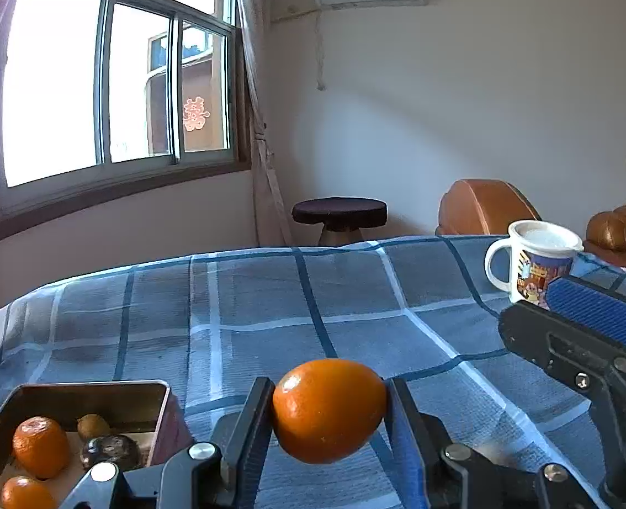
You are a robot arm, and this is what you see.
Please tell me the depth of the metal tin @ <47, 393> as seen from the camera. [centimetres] ~18.0 cm
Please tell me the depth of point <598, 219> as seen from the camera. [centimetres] ~182.4 cm
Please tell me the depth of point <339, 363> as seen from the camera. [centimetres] ~10.6 cm
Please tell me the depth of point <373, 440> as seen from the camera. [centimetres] ~19.8 cm
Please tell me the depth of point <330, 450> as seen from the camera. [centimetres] ~8.9 cm
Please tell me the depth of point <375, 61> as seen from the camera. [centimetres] ~222.5 cm
